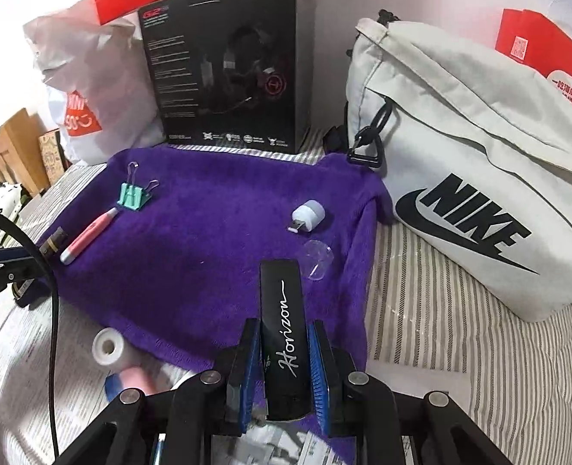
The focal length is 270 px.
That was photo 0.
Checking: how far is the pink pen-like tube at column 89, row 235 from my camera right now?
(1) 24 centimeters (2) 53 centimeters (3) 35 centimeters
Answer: (1)
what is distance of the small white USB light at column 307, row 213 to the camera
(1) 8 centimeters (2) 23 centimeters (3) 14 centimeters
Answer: (2)
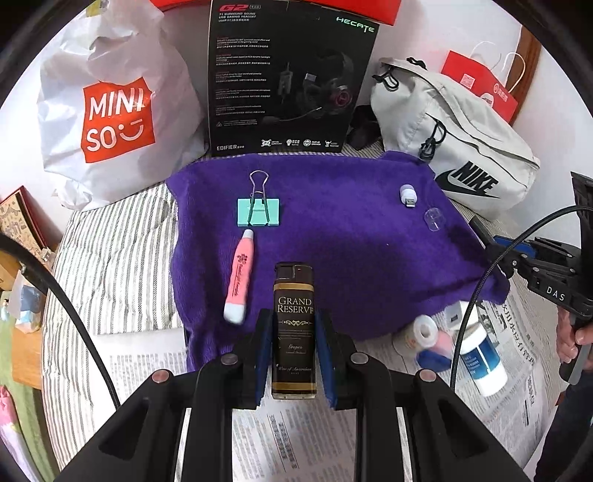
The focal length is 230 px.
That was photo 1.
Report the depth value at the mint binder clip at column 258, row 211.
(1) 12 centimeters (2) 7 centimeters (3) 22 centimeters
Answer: (3)
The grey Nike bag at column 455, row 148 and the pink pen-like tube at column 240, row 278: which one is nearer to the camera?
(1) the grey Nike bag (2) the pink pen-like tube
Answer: (2)
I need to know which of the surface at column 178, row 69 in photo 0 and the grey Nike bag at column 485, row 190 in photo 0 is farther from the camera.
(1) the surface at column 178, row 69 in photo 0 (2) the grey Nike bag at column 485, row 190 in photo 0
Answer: (1)
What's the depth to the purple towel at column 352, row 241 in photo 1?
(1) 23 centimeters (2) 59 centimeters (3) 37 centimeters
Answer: (1)
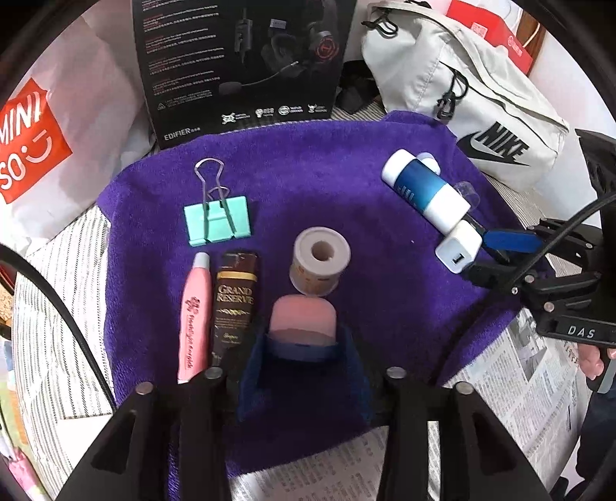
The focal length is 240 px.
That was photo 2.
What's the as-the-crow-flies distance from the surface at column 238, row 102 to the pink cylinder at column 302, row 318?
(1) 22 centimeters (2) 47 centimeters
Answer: (1)
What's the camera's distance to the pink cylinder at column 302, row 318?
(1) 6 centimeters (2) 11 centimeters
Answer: (2)
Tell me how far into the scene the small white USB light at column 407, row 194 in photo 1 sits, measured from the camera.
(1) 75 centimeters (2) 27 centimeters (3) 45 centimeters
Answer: (2)
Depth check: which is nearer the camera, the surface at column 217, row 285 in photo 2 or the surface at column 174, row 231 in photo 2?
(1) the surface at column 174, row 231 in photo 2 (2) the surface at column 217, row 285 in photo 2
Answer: (2)
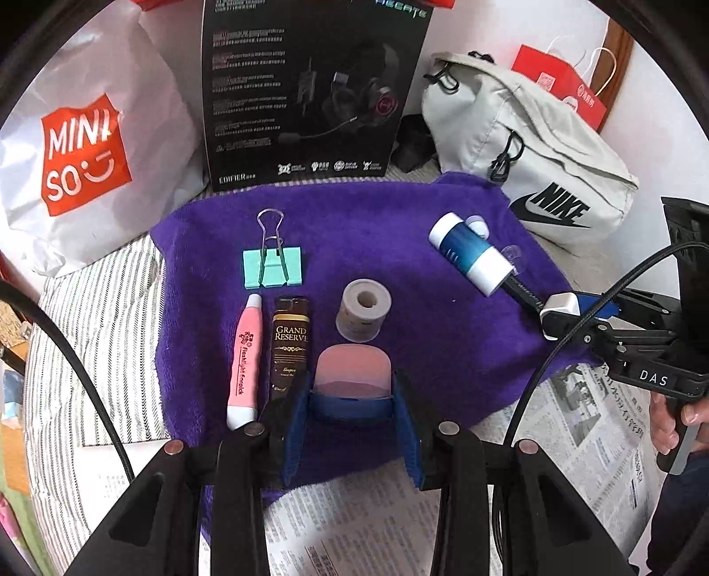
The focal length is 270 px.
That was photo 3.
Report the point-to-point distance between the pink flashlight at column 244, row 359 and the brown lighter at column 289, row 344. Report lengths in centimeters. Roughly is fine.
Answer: 3 centimeters
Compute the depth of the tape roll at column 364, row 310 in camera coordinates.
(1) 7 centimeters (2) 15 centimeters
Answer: (2)
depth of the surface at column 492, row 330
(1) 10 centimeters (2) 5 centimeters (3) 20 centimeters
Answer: (3)
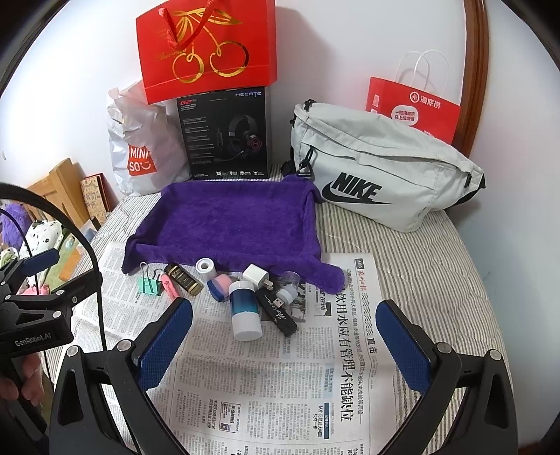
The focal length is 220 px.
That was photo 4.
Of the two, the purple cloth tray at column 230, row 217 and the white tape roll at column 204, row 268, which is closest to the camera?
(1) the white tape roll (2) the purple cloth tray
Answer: (1)
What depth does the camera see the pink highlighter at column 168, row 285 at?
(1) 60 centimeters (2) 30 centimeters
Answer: (2)
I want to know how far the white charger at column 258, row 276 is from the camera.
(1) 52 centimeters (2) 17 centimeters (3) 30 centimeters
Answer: (3)
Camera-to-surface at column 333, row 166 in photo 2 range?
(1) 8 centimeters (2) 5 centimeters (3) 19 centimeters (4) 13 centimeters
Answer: (3)
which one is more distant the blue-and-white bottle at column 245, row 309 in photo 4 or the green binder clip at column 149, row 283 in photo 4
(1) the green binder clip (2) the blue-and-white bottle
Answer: (1)
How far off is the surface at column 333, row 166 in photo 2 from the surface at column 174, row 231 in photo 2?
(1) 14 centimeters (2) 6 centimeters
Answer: (1)
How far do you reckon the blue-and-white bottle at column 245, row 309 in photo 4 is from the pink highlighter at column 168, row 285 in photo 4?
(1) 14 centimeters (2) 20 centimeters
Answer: (1)
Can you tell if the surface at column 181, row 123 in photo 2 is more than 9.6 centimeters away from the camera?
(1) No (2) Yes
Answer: (2)
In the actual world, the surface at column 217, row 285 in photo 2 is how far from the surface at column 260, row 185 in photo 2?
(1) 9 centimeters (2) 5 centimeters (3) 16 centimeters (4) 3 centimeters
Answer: (1)
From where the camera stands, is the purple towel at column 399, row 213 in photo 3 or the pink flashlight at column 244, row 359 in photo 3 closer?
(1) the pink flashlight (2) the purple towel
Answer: (1)
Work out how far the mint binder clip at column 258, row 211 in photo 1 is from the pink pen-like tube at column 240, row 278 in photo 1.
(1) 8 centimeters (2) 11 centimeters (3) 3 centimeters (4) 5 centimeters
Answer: (1)
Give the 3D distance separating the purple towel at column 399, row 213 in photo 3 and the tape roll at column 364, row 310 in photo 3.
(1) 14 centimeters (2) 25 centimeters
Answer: (1)
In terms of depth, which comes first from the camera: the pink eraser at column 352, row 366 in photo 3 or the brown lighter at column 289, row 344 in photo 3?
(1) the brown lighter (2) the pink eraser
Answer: (2)
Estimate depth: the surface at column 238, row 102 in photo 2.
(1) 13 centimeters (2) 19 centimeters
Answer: (2)
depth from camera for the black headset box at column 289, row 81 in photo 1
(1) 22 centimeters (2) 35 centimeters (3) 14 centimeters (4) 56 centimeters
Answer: (1)
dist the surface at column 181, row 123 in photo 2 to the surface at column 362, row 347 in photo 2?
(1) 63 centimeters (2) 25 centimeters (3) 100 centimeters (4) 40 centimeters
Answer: (2)
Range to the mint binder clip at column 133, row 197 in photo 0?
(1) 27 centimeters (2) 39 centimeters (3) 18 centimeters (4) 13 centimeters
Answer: (1)
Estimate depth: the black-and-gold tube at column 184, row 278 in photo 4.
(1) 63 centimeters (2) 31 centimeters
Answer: (2)
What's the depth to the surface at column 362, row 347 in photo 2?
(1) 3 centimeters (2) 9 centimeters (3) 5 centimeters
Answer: (2)
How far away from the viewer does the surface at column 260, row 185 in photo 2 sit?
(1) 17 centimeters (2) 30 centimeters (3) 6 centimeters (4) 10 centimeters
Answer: (1)
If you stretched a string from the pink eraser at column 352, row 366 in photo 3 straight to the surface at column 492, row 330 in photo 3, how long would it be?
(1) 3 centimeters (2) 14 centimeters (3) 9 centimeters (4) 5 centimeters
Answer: (2)
